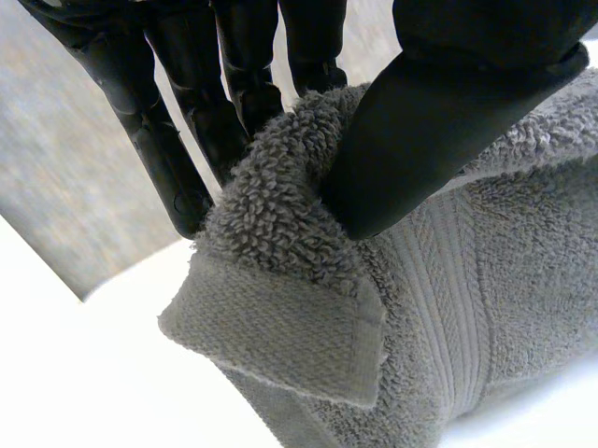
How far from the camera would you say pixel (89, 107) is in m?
0.640 metres
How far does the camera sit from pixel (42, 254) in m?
0.692 metres
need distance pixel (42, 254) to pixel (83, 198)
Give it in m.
0.135 metres
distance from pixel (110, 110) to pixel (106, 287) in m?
0.344 metres
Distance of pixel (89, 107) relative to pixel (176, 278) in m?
0.338 metres
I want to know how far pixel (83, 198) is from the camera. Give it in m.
0.685 metres
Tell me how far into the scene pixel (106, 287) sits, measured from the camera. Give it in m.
0.731 metres
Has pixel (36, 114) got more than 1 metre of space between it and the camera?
no
